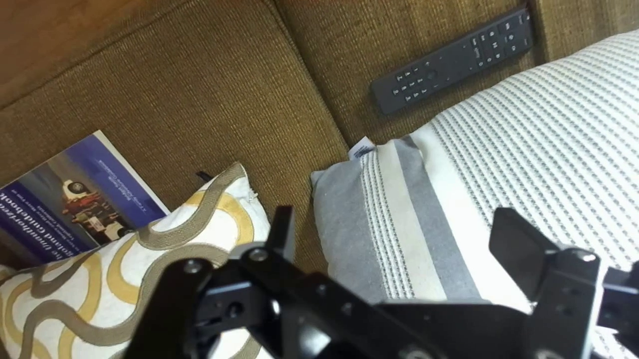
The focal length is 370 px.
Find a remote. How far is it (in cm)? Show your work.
Location: (452, 65)
Edge pixels: (446, 45), (463, 78)
Size in pixels = sqrt((463 - 446)**2 + (78 - 45)**2) = 37 px
Real size ~ 4.2 cm
Depth = focal length * real size / size in pixels = 370 * 4.2 / 37 = 42.0 cm
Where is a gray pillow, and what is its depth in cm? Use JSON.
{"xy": [499, 170], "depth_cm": 31.7}
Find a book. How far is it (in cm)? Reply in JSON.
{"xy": [95, 196], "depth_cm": 49.8}
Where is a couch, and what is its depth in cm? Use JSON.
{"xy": [214, 94], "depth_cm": 43.9}
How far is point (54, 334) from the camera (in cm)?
43.1
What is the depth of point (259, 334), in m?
0.111
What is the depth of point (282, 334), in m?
0.098
